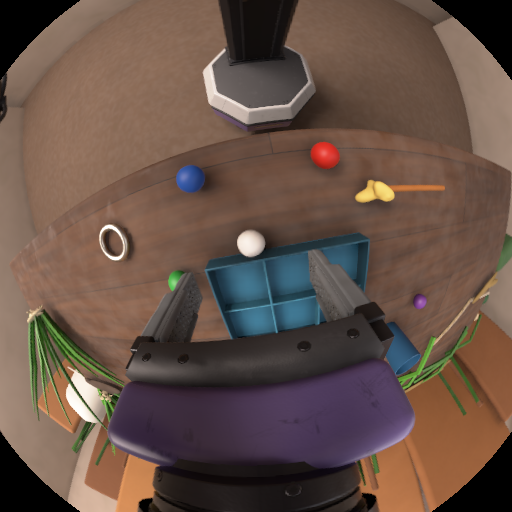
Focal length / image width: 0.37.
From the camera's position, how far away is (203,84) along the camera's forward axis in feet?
2.295

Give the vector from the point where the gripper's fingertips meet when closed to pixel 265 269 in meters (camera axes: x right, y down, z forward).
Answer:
(0.015, 0.001, 0.088)

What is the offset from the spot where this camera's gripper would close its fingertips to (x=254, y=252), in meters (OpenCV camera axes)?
(0.001, -0.021, 0.066)

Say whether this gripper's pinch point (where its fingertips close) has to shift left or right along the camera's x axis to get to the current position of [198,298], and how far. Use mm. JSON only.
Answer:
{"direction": "left", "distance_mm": 45}

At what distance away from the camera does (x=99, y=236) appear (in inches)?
8.78

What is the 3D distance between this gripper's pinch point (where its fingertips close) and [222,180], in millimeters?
131

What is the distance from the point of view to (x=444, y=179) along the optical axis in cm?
20.2

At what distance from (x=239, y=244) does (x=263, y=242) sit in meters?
0.029

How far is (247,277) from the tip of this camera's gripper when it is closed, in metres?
0.114

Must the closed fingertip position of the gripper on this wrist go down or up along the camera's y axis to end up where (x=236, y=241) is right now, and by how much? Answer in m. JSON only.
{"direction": "up", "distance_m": 0.036}

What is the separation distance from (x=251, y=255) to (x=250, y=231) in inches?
1.13

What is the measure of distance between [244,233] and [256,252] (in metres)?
0.027

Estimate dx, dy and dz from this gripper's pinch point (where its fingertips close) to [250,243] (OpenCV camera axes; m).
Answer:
(-0.003, -0.031, 0.061)

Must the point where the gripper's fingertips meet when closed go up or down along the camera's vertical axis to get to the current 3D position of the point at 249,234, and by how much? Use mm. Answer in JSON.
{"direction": "up", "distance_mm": 42}

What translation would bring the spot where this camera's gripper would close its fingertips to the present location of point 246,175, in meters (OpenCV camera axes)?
(-0.008, -0.115, 0.060)

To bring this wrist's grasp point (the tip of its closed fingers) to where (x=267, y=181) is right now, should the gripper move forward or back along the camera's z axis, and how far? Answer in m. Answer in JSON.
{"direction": "forward", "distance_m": 0.064}

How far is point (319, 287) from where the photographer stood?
12.4cm

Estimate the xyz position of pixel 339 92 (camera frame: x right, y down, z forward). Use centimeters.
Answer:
(48.9, -95.8, 71.9)

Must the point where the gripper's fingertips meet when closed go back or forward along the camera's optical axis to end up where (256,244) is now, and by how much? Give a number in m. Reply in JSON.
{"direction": "forward", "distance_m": 0.062}

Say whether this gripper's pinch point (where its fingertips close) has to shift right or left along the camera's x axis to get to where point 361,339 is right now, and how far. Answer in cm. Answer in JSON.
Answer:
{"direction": "right", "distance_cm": 3.8}
